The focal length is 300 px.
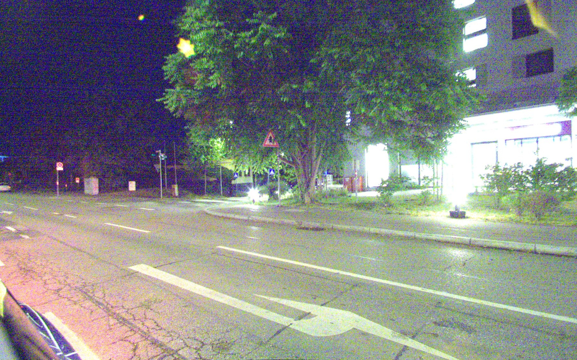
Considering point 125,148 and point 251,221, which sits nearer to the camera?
point 251,221

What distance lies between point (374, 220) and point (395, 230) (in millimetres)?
1297

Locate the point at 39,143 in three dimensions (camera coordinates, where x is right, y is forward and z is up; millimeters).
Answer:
(-30470, 37344, 4271)

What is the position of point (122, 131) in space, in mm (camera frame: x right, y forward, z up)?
(-17264, 31964, 4948)

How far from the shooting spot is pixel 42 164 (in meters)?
36.8

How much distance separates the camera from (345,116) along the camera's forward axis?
10.3 metres

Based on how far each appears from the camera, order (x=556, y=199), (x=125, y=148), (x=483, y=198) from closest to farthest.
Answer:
(x=556, y=199)
(x=483, y=198)
(x=125, y=148)

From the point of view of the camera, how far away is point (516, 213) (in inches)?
361

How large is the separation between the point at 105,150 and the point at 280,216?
89.5 feet

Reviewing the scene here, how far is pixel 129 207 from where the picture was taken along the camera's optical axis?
649 inches

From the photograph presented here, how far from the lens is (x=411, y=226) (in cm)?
757

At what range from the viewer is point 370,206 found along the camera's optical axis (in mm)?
12052

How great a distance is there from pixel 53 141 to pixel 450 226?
4285 cm

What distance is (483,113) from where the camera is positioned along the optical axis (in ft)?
51.5

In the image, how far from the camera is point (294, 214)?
10422 mm

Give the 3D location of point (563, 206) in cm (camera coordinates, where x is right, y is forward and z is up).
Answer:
(704, 755, -69)

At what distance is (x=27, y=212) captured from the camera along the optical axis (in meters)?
14.7

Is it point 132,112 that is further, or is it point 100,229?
point 132,112

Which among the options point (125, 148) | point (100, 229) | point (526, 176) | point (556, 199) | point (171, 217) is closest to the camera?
point (556, 199)

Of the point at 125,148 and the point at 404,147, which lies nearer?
the point at 404,147

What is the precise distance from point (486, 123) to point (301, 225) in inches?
609

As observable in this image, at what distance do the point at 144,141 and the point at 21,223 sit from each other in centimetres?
2121

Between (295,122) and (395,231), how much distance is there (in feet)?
14.6
